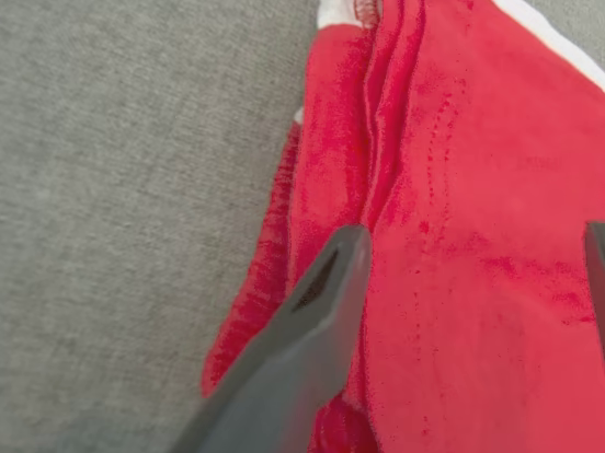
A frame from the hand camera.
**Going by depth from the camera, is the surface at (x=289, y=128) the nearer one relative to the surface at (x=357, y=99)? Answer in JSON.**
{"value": false}

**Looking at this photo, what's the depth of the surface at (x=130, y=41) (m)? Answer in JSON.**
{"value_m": 0.143}

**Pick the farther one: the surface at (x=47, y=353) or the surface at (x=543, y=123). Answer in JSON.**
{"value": "surface at (x=543, y=123)"}

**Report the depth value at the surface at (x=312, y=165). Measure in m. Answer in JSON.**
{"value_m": 0.126}

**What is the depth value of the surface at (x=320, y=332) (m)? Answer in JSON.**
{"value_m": 0.084}

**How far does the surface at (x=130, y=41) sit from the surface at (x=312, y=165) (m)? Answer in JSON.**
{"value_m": 0.056}

